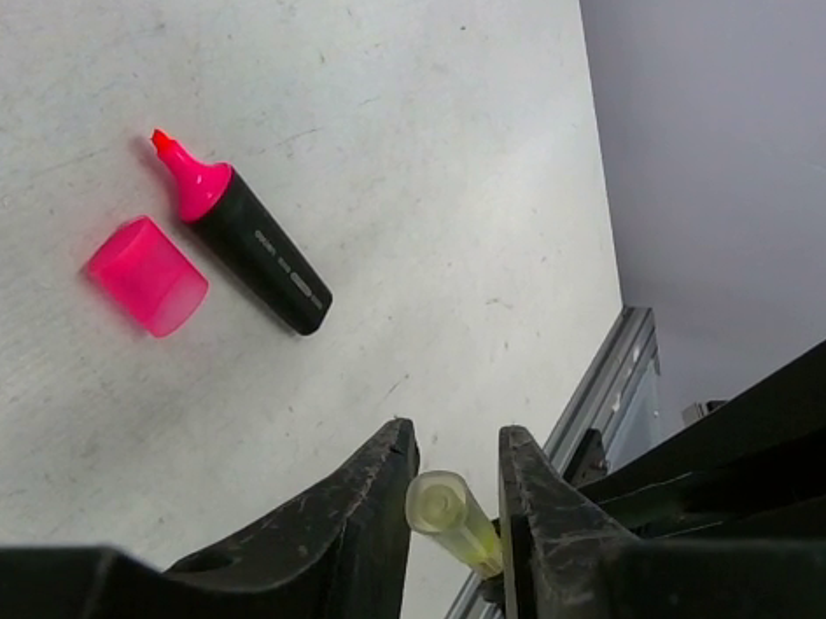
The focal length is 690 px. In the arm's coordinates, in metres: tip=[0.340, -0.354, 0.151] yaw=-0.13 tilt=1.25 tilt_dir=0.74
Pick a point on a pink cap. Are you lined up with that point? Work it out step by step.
Pink cap: pixel (140, 268)
Spot straight below the gripper: (77, 402)
Error right in the picture: about 0.013 m
Error up in the picture: about 0.042 m
Picture right, in the arm's axes = (cos(yaw), sin(yaw)) = (cos(-0.13), sin(-0.13)) = (0.992, -0.130)
Picture up, in the arm's axes = (-sin(yaw), cos(yaw)) = (0.130, 0.992)
Move = error right * picture right + error up * picture up = 0.013 * (0.992, -0.130) + 0.042 * (0.130, 0.992) = (0.018, 0.040) m
New position = tip + move = (0.340, -0.354) + (0.018, 0.040) = (0.358, -0.314) m
Length of the move = sqrt(0.018^2 + 0.040^2) = 0.044 m
Lined up (within 0.02 m)? 0.044 >= 0.02, so no
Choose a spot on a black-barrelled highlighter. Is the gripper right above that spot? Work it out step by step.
Black-barrelled highlighter: pixel (231, 221)
Spot straight below the gripper: (77, 402)
Error right in the picture: about 0.047 m
Error up in the picture: about 0.060 m
Picture right, in the arm's axes = (cos(yaw), sin(yaw)) = (cos(-0.13), sin(-0.13)) = (0.992, -0.130)
Picture up, in the arm's axes = (-sin(yaw), cos(yaw)) = (0.130, 0.992)
Move = error right * picture right + error up * picture up = 0.047 * (0.992, -0.130) + 0.060 * (0.130, 0.992) = (0.054, 0.053) m
New position = tip + move = (0.340, -0.354) + (0.054, 0.053) = (0.394, -0.301) m
Length of the move = sqrt(0.054^2 + 0.053^2) = 0.076 m
Lined up (within 0.02 m)? 0.076 >= 0.02, so no
